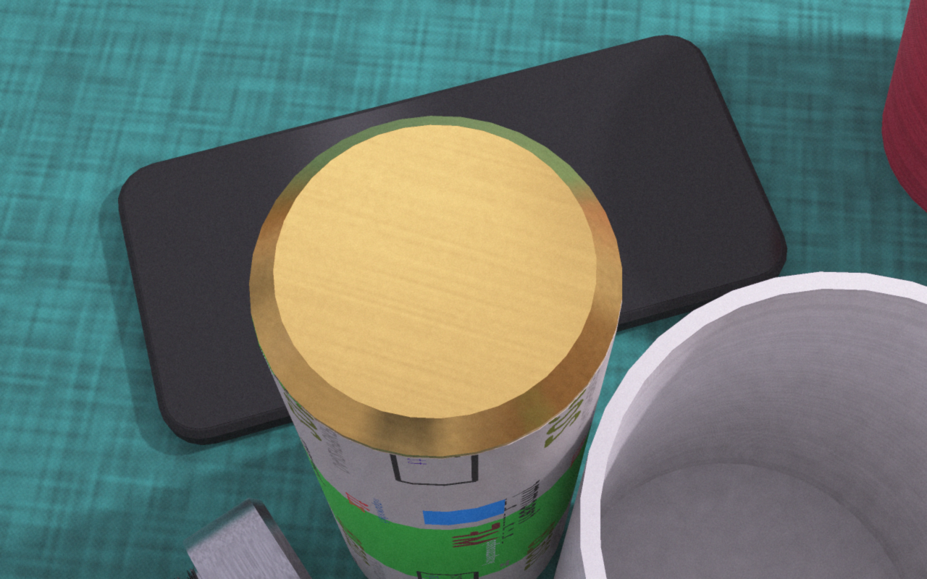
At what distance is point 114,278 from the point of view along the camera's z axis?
32.3cm

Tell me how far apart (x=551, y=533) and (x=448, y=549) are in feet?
0.124

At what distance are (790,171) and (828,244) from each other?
23 millimetres

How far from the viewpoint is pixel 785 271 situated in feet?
1.056

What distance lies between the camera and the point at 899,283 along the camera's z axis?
20.5 cm

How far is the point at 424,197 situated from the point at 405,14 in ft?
0.613

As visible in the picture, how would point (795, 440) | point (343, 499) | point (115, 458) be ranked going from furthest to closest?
point (115, 458) > point (795, 440) > point (343, 499)

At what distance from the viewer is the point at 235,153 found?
328 millimetres

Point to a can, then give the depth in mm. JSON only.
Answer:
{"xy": [440, 341], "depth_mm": 171}

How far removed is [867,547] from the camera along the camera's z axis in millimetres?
289

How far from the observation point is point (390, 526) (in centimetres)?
21.2

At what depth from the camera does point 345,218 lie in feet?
0.588

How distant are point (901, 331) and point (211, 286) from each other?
16.9cm

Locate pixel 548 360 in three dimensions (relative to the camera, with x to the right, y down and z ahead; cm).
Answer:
(1.1, 1.0, 17.0)

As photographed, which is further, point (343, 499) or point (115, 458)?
point (115, 458)

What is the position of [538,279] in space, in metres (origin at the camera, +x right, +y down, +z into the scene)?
(0.010, -0.001, 0.175)

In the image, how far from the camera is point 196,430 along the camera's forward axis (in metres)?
0.298

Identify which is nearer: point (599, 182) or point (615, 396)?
point (615, 396)
